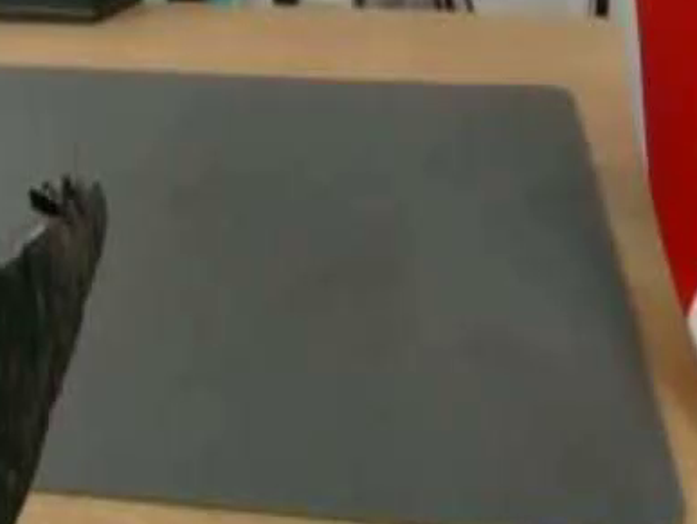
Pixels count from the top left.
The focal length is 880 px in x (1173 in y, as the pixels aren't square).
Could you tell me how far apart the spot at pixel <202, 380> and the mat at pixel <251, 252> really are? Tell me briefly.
Estimated: 9.4 centimeters.
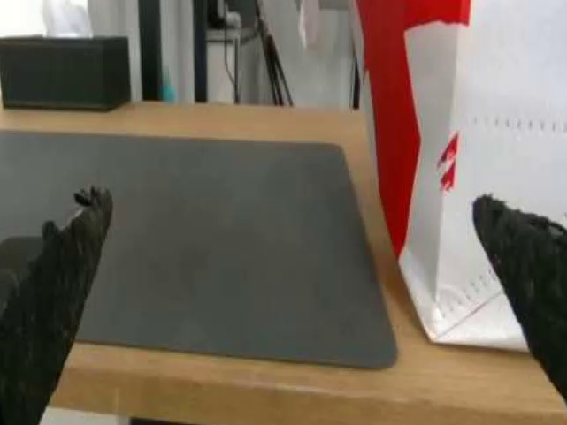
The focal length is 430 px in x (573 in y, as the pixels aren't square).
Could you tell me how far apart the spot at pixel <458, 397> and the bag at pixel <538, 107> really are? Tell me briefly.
Estimated: 11.5 centimeters.
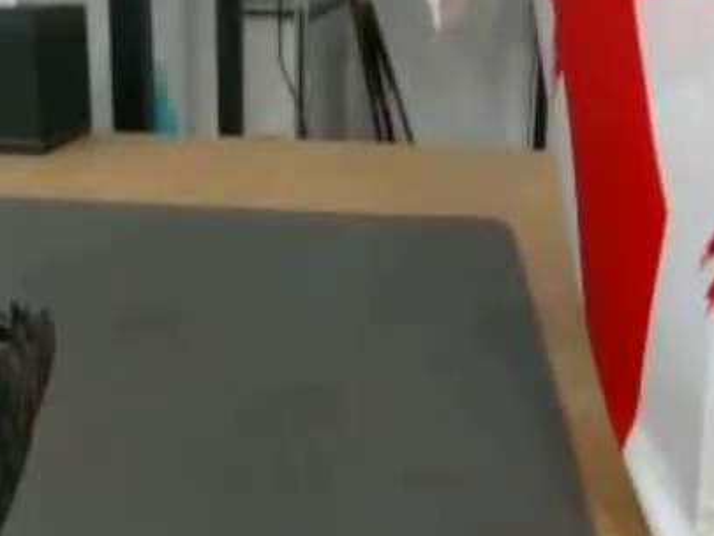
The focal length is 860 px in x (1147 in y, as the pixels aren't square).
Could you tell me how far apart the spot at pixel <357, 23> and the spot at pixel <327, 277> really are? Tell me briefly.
Estimated: 231.9 centimeters.
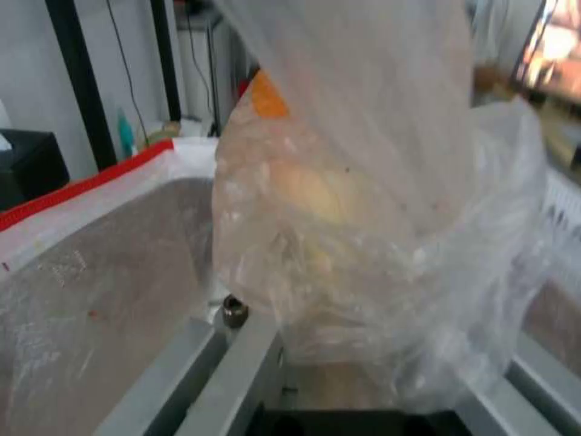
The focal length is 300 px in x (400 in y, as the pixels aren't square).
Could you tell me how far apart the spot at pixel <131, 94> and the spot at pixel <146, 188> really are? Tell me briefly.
Estimated: 96.7 centimeters.
